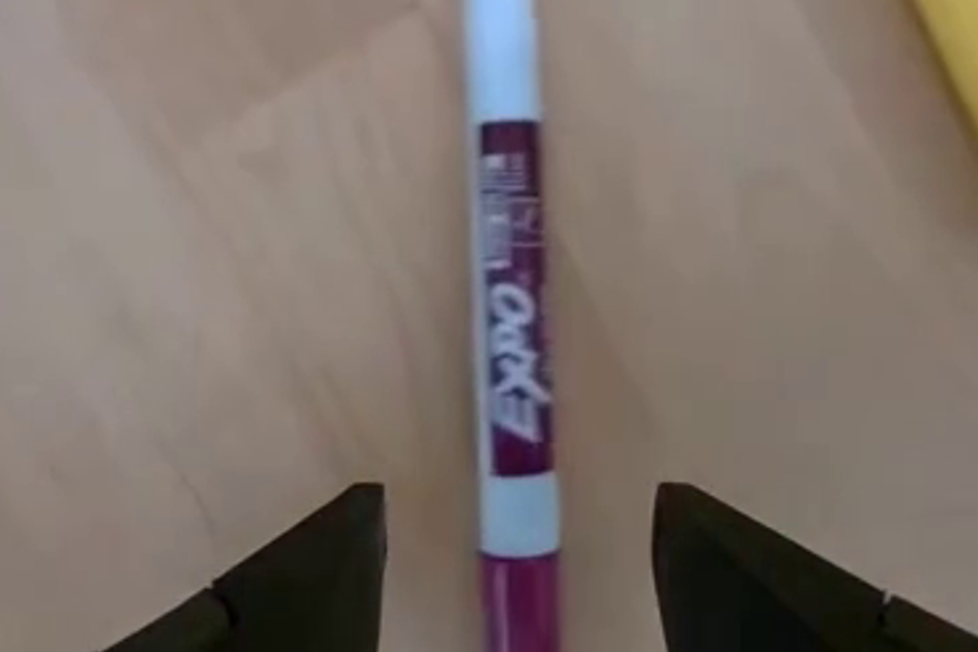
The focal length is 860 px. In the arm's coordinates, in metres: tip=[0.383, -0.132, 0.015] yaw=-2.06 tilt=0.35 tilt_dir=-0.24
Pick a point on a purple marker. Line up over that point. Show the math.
Purple marker: pixel (510, 369)
Where the gripper would land: (524, 514)
Gap right in the image ≈ -0.002 m
Gap up in the image ≈ 0.021 m
Image right, in the arm's axes = (cos(yaw), sin(yaw)) = (cos(-2.06), sin(-2.06)) = (-0.470, -0.883)
Image up, in the arm's axes = (-sin(yaw), cos(yaw)) = (0.883, -0.470)
Move = gap right × image right + gap up × image up = -0.002 × (-0.470, -0.883) + 0.021 × (0.883, -0.470) = (0.019, -0.008) m
Goal = tip + move = (0.383, -0.132) + (0.019, -0.008) = (0.402, -0.140) m
Length of the move = √(0.019² + (-0.008)²) = 0.021 m
Lined up already (within 0.02 m)? 0.021 ≥ 0.02, so no
